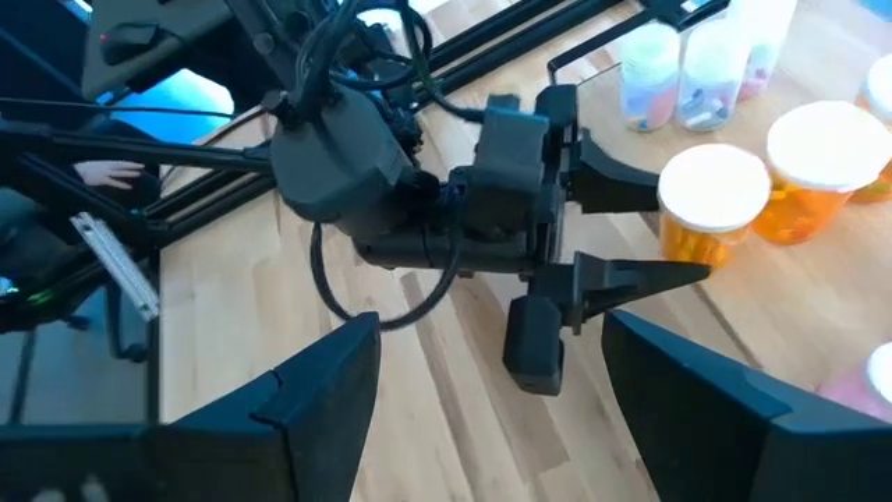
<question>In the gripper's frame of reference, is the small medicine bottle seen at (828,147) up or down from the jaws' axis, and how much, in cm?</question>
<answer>Up by 3.0 cm.</answer>
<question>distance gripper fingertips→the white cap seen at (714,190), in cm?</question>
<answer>Roughly 15.8 cm.</answer>
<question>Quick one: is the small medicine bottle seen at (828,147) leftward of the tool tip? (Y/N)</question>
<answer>N.</answer>
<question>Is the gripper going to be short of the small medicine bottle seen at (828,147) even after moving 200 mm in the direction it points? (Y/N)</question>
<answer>N.</answer>
